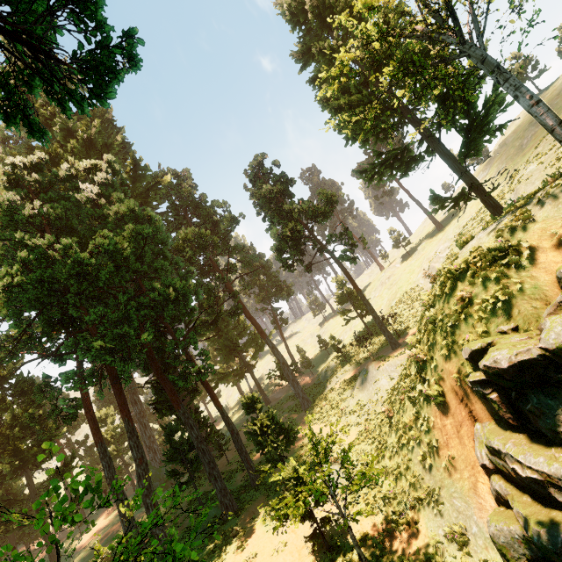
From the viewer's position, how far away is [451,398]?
984 cm

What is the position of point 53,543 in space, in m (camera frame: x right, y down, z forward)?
(-3.52, 4.04, 4.34)

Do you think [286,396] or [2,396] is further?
[286,396]

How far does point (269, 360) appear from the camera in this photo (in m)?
76.1

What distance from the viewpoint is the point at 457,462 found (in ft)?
30.9

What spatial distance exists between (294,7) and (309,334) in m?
60.0

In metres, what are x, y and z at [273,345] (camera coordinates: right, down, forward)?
(-0.86, 7.46, 32.47)

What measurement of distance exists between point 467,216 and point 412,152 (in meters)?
18.4

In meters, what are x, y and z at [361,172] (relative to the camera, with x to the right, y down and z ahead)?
(6.55, -8.84, 22.91)

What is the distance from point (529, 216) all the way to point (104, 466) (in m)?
27.2

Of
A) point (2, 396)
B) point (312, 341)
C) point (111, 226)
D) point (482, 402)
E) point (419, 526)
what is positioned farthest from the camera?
point (312, 341)

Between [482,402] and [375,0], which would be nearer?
[482,402]

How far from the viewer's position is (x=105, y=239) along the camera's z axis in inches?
753

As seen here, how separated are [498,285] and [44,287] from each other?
921 inches

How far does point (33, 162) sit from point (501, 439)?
32.5 m

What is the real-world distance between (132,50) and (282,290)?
39492 millimetres

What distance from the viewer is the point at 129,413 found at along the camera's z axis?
18844mm

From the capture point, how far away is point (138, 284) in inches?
924

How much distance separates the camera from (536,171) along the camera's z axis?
25.6 metres

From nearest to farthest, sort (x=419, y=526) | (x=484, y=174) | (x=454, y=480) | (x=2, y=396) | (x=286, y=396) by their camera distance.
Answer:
1. (x=454, y=480)
2. (x=419, y=526)
3. (x=2, y=396)
4. (x=286, y=396)
5. (x=484, y=174)

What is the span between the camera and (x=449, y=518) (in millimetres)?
9227

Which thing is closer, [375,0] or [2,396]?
[375,0]

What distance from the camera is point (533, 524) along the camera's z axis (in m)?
5.80
